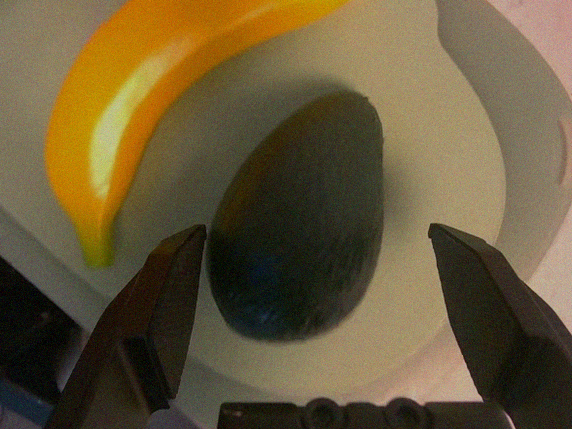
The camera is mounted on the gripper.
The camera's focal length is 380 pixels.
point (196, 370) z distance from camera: 17 centimeters
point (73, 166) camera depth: 15 centimeters
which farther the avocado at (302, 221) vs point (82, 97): point (82, 97)
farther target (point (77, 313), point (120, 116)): point (77, 313)
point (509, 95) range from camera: 17 centimeters
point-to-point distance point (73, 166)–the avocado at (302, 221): 10 centimeters
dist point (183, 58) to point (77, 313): 12 centimeters
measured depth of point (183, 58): 15 centimeters
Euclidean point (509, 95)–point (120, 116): 16 centimeters
